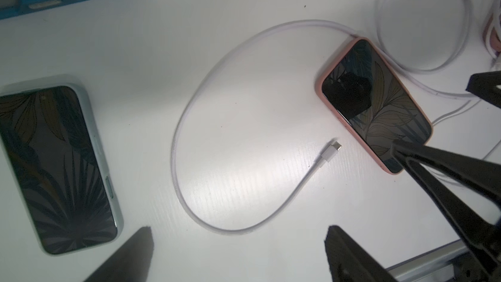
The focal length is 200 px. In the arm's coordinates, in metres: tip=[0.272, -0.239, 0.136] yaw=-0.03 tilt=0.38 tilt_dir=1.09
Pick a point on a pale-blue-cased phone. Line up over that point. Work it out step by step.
Pale-blue-cased phone: pixel (54, 168)
Going straight down, the gripper lands at: (218, 155)
Gap right in the image ≈ -0.150 m
Gap up in the image ≈ -0.003 m
Image right, in the arm's axes = (cos(yaw), sin(yaw)) = (cos(-0.03), sin(-0.03)) = (1.000, -0.030)
Image up, in the arm's axes = (-sin(yaw), cos(yaw)) = (0.030, 1.000)
Move = gap right × image right + gap up × image up = -0.150 × (1.000, -0.030) + (-0.003) × (0.030, 1.000) = (-0.150, 0.001) m
Goal = tip + move = (0.272, -0.239) + (-0.150, 0.001) = (0.122, -0.238) m
Distance to move = √((-0.150)² + 0.001²) = 0.150 m
Lined up already (within 0.02 m)? 0.150 ≥ 0.02, so no
